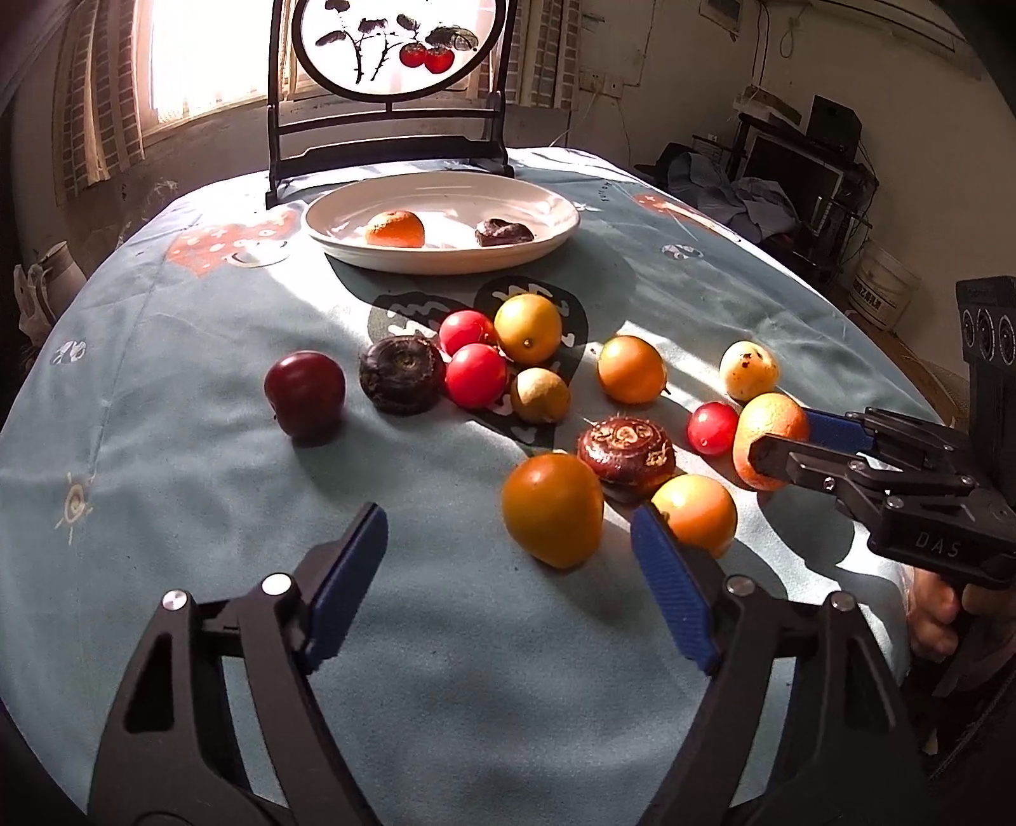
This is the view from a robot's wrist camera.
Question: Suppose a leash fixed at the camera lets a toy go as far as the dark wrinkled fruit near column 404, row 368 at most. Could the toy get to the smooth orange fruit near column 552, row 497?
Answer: Yes.

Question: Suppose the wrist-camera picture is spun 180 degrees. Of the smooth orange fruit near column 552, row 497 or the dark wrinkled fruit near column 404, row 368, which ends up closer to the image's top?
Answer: The smooth orange fruit.

